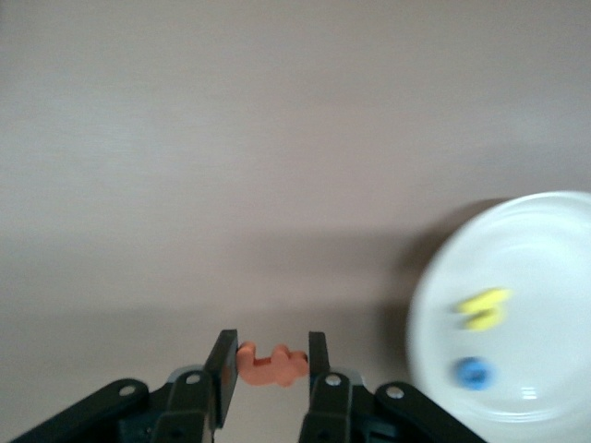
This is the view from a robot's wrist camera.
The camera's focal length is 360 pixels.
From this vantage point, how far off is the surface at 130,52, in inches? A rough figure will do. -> Roughly 10 in from the viewpoint.
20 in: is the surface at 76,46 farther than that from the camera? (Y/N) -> N
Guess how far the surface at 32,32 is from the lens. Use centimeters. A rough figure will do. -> It's roughly 24 cm from the lens.
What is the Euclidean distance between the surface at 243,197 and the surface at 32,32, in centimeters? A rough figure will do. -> Straight line: 18 cm.
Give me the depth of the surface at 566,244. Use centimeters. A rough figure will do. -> Approximately 27 cm.
